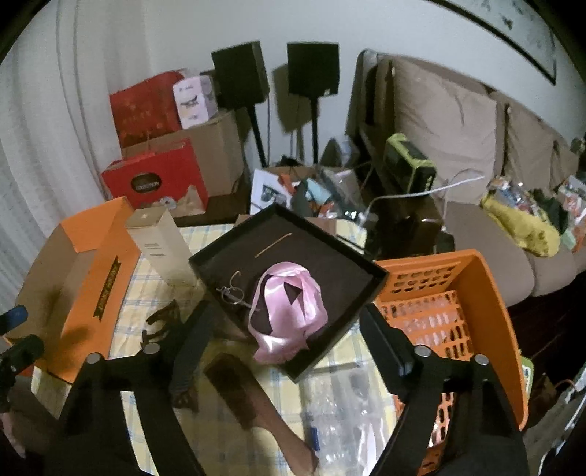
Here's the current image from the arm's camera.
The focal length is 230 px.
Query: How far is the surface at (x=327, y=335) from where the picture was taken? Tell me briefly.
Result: Close to 19.2cm.
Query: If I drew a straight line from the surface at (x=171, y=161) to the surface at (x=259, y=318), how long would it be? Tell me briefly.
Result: My estimate is 54.3cm.
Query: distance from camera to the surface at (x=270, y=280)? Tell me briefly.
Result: About 22.5cm from the camera.
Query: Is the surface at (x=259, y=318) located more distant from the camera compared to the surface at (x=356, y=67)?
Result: No.
